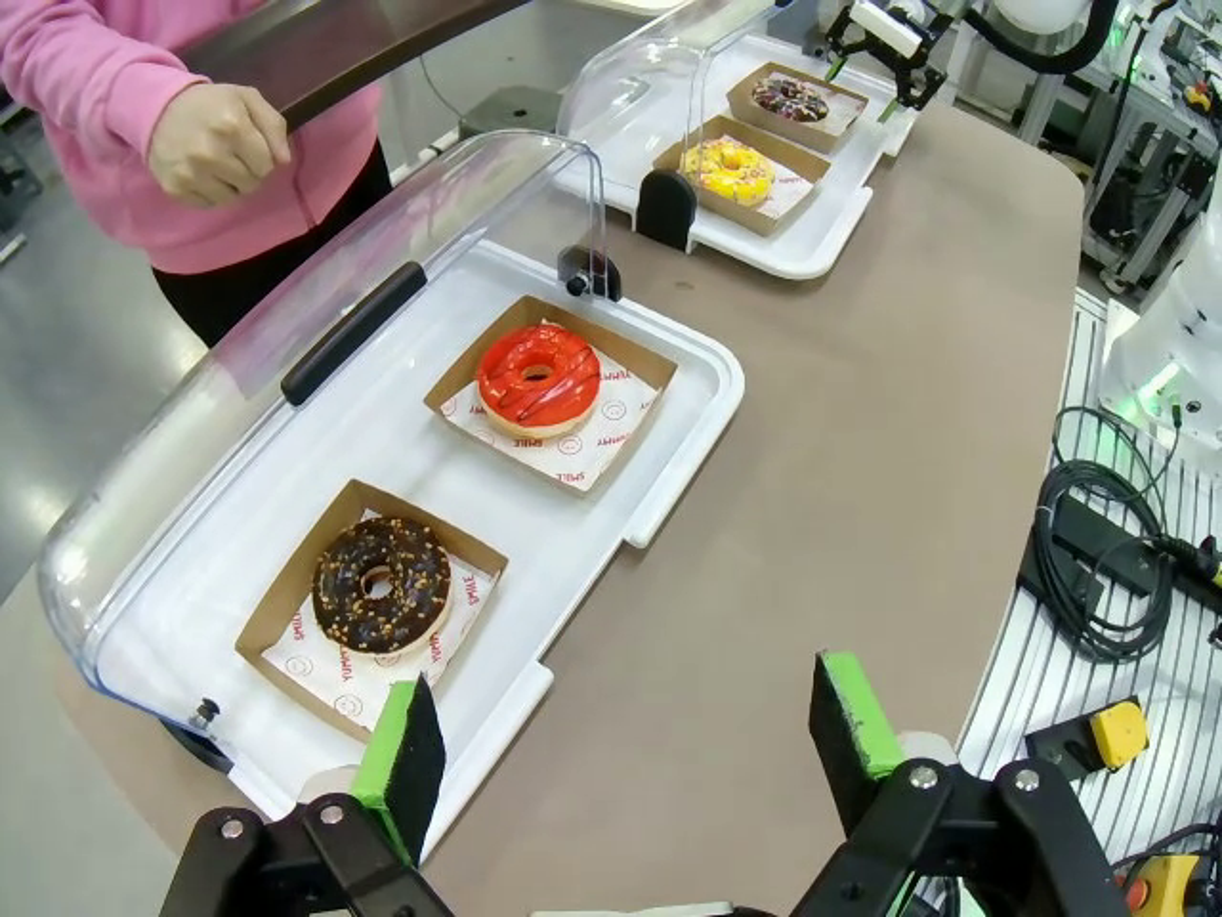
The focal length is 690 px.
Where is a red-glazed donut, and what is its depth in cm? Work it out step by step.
Pixel: (541, 373)
Edge pixels: (478, 382), (598, 382)
Apparent size = 598 − 478 = 120 px
Real size ≈ 8.7 cm
Distance = focal length × real size / apparent size = 690 × 8.7 / 120 = 50.0 cm
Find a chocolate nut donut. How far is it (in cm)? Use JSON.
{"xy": [384, 574], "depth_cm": 41.9}
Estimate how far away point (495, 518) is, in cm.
47.1
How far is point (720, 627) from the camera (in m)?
0.441
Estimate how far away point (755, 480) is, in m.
0.498
